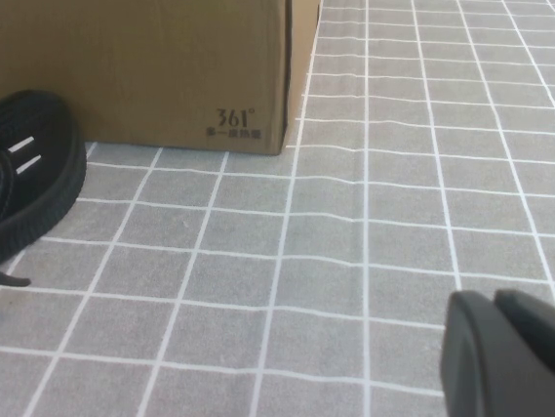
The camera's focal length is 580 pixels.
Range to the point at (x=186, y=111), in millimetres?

391 millimetres.

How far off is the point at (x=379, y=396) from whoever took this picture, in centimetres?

25.7 centimetres.

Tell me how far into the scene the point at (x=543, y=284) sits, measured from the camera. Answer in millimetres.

313 millimetres.

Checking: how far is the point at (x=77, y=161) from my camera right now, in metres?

0.372 metres.

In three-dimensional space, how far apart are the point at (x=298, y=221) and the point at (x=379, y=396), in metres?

0.124 metres.

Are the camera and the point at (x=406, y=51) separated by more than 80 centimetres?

Nope.

